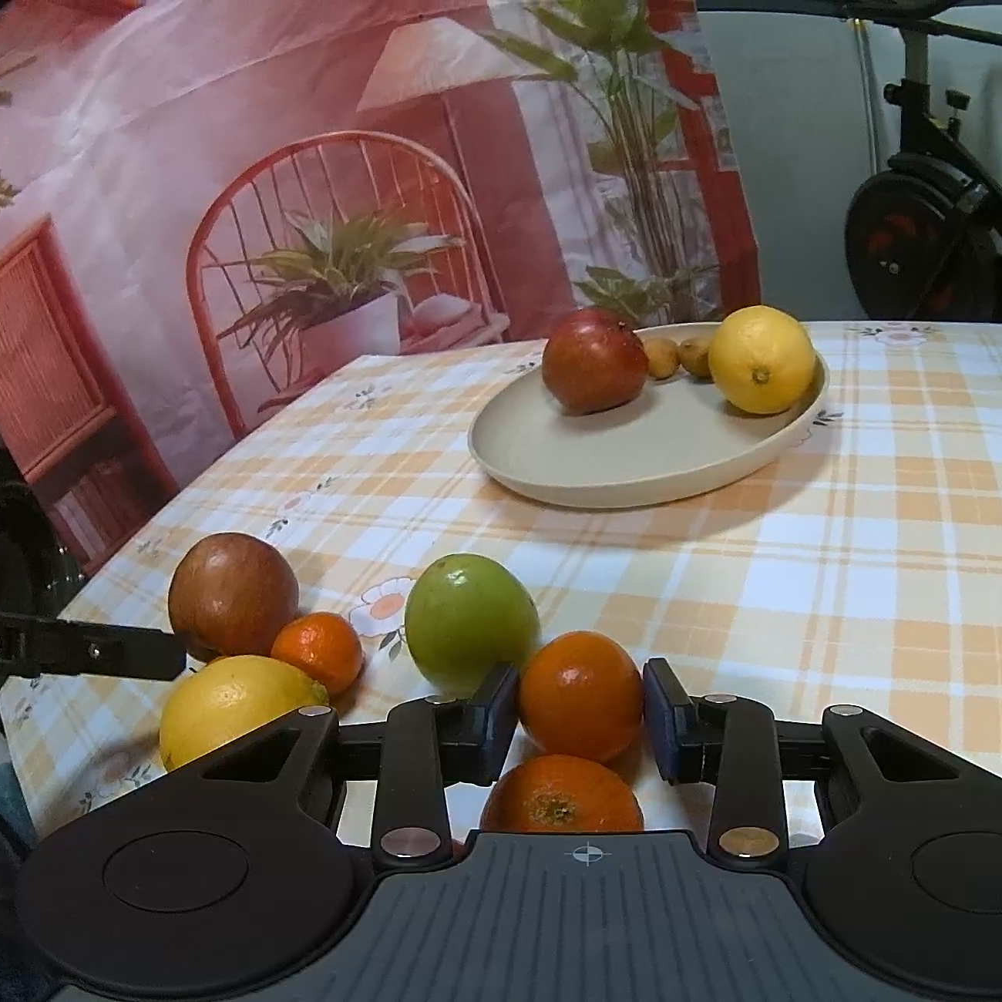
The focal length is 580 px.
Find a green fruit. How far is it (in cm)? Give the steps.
Pixel: (472, 617)
Opposite edges: (409, 649), (526, 591)
Apparent size = √((526 - 409)² + (649 - 591)²) = 131 px
True size ≈ 4.2 cm
Depth = focal length · true size / apparent size = 580 · 4.2 / 131 = 18.6 cm
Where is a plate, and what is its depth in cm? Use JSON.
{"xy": [677, 443], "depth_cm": 29.0}
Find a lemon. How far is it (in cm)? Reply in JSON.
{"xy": [763, 360], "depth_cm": 25.6}
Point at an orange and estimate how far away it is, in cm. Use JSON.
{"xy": [322, 645], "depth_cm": 20.1}
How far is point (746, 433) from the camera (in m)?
0.28
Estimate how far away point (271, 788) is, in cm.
6.2
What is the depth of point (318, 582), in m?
0.28
